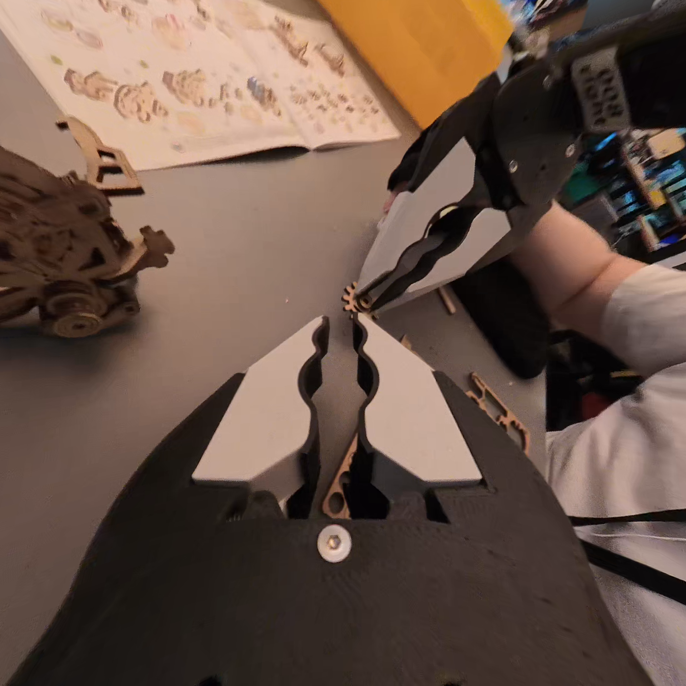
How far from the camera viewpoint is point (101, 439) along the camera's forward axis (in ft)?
0.375

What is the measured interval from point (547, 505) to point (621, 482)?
0.322 m

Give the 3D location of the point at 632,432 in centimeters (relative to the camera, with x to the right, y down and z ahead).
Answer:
(29.1, 9.0, 28.9)

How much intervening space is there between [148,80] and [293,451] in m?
0.234

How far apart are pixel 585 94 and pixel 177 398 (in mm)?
258

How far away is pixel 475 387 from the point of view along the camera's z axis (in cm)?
26.8

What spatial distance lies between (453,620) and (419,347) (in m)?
0.209

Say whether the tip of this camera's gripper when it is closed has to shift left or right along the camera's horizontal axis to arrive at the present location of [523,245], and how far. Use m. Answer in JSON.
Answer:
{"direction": "right", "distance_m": 0.215}

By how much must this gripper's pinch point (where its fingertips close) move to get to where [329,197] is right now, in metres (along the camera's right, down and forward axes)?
(-0.010, -0.105, 0.083)

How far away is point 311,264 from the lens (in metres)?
0.203

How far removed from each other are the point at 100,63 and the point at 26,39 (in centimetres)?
2.8

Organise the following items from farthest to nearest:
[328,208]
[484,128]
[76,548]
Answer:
[328,208] > [484,128] > [76,548]

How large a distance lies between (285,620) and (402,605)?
0.017 m

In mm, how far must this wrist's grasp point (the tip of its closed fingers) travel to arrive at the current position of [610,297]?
365

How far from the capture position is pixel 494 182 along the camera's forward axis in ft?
0.585

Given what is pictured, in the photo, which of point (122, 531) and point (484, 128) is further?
point (484, 128)

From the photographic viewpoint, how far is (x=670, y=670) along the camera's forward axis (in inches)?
7.61

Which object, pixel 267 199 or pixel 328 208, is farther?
pixel 328 208

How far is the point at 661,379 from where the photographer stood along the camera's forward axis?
297 millimetres

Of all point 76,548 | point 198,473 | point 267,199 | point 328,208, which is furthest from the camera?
point 328,208

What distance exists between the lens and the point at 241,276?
17.0cm

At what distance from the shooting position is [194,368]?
141 millimetres

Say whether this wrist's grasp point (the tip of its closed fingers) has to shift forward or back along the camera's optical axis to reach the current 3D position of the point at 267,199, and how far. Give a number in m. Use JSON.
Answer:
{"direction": "forward", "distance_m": 0.046}

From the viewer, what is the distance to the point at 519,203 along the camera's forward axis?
0.181 metres

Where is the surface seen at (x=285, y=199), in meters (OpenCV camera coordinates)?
(-0.042, -0.104, 0.208)

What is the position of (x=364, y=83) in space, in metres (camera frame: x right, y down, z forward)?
(0.024, -0.294, 0.326)

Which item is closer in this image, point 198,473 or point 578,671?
point 578,671
